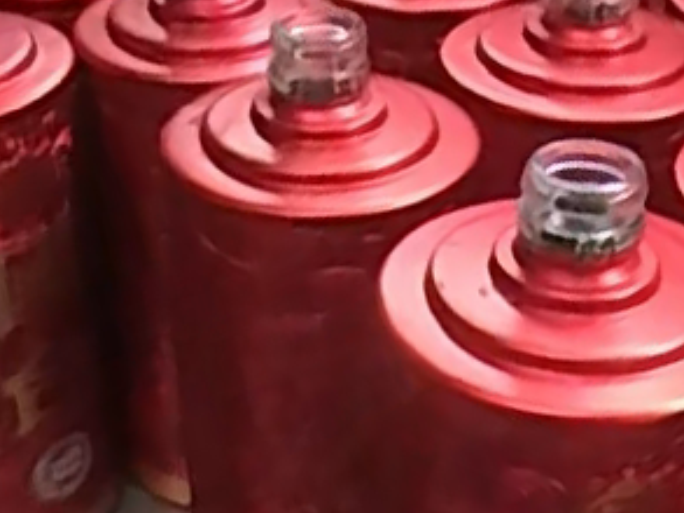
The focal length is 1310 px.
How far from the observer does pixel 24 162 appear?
0.39 metres

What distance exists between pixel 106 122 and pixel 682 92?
0.17 metres

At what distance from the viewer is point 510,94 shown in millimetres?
390

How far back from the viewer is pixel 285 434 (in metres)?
0.36

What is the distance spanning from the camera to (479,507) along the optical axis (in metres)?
0.28

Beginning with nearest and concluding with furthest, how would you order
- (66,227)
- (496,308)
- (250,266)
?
(496,308) → (250,266) → (66,227)

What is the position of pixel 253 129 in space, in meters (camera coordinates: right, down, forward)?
(-0.024, -0.034, 0.358)

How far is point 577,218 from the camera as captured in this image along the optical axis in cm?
27.1

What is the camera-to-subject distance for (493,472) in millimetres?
271

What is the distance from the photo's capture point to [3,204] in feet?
1.27

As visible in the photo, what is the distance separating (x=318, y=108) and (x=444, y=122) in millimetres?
37

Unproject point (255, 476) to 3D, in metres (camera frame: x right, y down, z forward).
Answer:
(-0.025, 0.063, 0.371)

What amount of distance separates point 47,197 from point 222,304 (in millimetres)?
78

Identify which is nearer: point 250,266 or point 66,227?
point 250,266

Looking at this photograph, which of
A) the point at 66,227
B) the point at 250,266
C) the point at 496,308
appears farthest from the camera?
the point at 66,227

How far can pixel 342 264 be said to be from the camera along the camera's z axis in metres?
0.33

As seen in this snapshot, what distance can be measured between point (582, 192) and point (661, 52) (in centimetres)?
14.3

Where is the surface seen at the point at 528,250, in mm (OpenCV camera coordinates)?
(40, -1, 281)

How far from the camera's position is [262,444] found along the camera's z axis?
36.6cm

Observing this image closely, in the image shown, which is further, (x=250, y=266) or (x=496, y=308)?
(x=250, y=266)

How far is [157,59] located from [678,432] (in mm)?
211

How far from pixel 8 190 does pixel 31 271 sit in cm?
2.9
